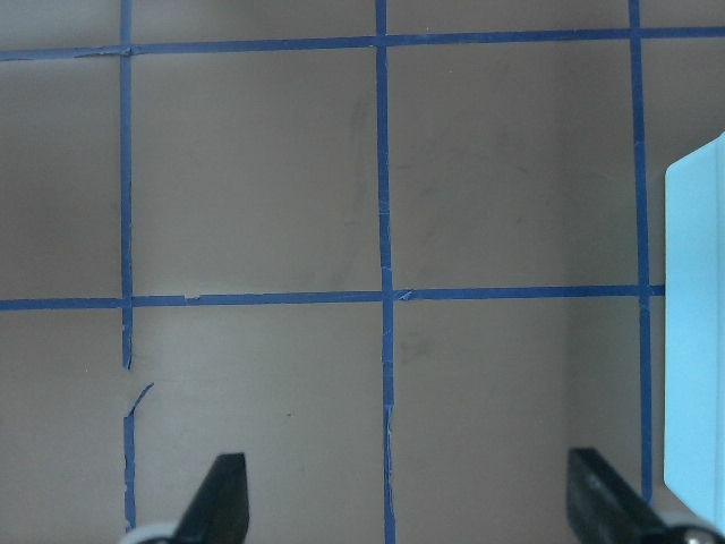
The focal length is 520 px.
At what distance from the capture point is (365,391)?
49.2 cm

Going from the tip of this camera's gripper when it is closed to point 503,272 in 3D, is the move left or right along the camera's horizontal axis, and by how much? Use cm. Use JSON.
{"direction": "right", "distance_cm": 11.5}

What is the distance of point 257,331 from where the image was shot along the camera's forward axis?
0.49 meters

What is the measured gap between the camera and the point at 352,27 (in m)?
0.49

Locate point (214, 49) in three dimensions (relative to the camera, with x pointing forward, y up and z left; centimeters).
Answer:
(49.6, 20.8, 14.7)

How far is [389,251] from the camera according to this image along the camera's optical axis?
492 millimetres

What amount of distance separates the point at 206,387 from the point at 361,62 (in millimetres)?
339

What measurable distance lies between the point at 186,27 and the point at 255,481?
1.426 ft

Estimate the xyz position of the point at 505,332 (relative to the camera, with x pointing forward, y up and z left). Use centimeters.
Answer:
(49.0, -6.0, -12.8)

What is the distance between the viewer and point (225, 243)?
49.5 centimetres

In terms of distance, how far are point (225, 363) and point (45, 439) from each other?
0.619 feet

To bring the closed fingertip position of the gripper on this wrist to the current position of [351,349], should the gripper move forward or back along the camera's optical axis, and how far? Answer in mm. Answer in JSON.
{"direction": "forward", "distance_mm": 333}

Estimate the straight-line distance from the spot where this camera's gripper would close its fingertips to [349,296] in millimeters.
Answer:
336

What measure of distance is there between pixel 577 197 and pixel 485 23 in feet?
0.61

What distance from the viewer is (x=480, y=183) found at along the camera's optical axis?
490 millimetres

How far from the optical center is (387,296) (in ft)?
1.61

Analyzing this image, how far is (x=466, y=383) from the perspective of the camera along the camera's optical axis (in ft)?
1.61

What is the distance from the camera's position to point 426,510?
1.609 feet

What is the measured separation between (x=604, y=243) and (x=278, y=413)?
345 millimetres

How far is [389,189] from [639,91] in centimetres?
25.1

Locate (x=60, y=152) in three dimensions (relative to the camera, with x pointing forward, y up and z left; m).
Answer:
(0.498, 0.111, 0.295)

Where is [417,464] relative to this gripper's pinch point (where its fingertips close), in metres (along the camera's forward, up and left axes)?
(0.331, -0.123, -0.034)
